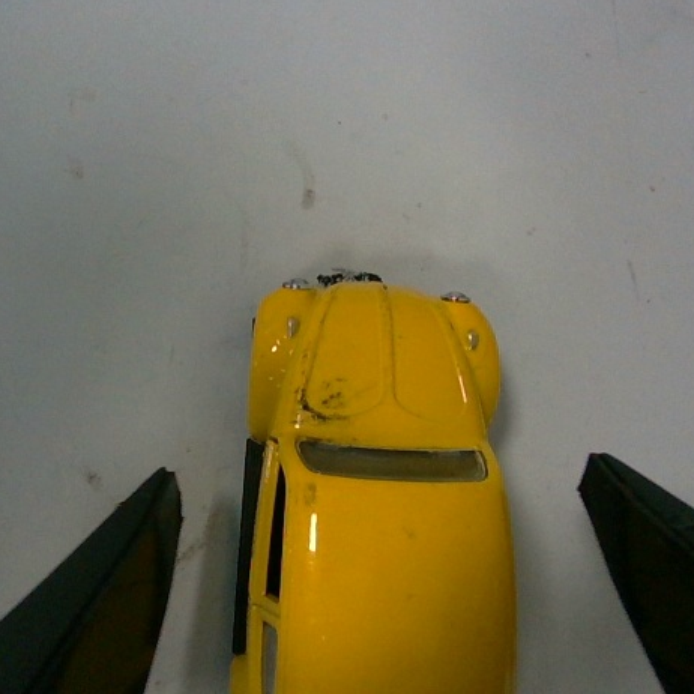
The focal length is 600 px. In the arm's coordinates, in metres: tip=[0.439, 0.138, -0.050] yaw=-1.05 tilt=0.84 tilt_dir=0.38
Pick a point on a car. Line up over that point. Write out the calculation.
Car: at (374, 499)
Going straight down, the gripper lands at: (353, 474)
Gap right in the picture ≈ 0.001 m
Gap up in the picture ≈ -0.004 m
Picture right, in the arm's axes = (cos(yaw), sin(yaw)) = (cos(-1.05), sin(-1.05)) = (0.498, -0.867)
Picture up, in the arm's axes = (-sin(yaw), cos(yaw)) = (0.867, 0.498)
Move = gap right × picture right + gap up × picture up = 0.001 × (0.498, -0.867) + (-0.004) × (0.867, 0.498) = (-0.003, -0.003) m
New position = tip + move = (0.439, 0.138) + (-0.003, -0.003) = (0.436, 0.135) m
Distance to move = √((-0.003)² + (-0.003)²) = 0.004 m
Lined up to begin with (within 0.02 m)? 0.004 < 0.02, so yes
